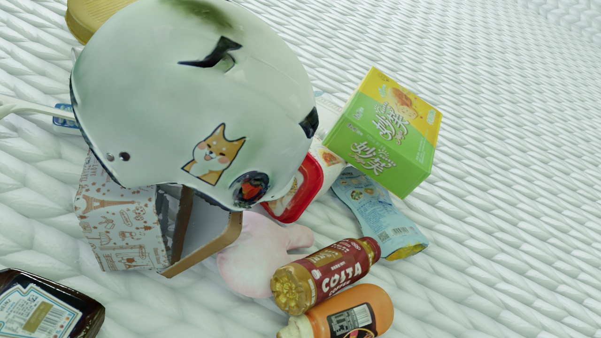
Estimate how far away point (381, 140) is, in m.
0.678
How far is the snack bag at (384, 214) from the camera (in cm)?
70.8
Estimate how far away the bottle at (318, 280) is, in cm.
54.9
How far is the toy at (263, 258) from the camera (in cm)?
56.1
